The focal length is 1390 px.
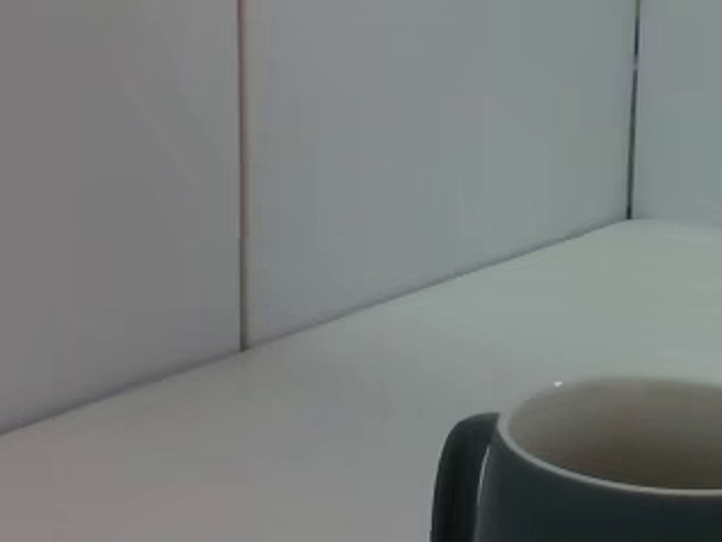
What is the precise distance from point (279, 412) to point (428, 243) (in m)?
0.209

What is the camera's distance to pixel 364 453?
553mm

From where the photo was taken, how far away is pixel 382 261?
751 millimetres

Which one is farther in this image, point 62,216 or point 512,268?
point 512,268

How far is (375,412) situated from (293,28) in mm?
191

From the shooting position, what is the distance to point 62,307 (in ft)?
1.926

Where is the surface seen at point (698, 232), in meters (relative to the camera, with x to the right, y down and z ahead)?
(0.228, -0.026, 0.928)

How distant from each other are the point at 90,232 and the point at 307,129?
13.6 cm

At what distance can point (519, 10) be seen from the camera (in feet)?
2.671

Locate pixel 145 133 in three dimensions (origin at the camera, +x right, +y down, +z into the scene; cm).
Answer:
(-9.2, -5.9, 60.2)

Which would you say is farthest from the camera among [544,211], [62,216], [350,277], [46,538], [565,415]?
[544,211]

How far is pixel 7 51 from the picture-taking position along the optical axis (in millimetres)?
542

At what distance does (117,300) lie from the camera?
61.0 cm

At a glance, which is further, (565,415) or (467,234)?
(467,234)

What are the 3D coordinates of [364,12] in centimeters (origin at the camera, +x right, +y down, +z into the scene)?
(0.2, -13.1, 70.0)

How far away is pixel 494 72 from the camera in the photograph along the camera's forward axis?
0.806 meters

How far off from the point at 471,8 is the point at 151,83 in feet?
0.790

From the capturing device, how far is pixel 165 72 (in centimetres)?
60.5

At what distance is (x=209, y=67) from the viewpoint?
623 millimetres

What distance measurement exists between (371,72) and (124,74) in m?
0.165

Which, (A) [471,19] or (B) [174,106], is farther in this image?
(A) [471,19]

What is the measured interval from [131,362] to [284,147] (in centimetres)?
12.7

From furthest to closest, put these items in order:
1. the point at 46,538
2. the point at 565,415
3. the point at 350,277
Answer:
the point at 350,277
the point at 46,538
the point at 565,415
